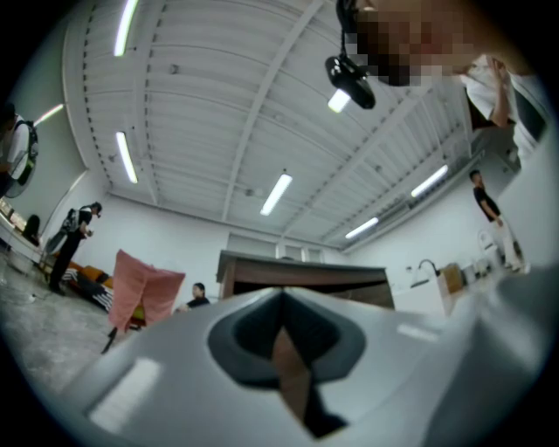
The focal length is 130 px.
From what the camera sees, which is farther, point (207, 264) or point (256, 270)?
point (207, 264)

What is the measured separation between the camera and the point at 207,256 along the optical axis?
115.66 inches

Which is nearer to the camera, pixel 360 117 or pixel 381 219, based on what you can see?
pixel 360 117

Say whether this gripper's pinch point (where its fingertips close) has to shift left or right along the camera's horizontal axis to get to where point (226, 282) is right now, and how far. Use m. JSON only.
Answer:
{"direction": "left", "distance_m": 0.124}

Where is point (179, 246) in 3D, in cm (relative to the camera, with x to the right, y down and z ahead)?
(-243.9, 54.3, 269.1)

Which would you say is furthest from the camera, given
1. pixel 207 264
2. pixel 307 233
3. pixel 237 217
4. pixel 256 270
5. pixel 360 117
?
pixel 307 233

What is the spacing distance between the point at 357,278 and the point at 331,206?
3.201 metres

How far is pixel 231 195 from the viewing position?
8.812 ft

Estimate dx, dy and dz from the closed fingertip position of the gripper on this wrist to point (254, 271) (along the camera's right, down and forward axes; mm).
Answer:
(-69, 60, 187)

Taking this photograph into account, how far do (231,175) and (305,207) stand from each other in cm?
180.7

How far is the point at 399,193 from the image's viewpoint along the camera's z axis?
2.634 m

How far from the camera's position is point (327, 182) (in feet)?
8.863

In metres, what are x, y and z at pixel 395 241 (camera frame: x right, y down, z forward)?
(3.872, 0.582, 3.588)

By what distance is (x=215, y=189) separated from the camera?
273.9 centimetres

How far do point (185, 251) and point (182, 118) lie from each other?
108.44 inches

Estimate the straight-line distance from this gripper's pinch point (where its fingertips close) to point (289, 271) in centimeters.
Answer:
24.0

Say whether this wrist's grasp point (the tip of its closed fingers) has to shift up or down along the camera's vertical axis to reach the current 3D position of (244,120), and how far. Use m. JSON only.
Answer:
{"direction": "up", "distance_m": 1.627}

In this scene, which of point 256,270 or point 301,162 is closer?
point 256,270

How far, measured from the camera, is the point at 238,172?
2.431 metres

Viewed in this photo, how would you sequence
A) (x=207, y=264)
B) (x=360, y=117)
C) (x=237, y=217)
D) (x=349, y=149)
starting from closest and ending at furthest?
(x=360, y=117) → (x=349, y=149) → (x=207, y=264) → (x=237, y=217)

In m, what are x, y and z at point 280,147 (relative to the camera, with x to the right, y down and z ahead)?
(0.004, -1.315, 2.043)

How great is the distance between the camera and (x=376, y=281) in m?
0.549

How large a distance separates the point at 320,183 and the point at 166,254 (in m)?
3.874

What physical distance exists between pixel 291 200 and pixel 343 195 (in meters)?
1.318

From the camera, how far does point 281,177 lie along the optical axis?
219.1 centimetres

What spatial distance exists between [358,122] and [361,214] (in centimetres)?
264.2

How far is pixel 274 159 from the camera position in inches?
88.05
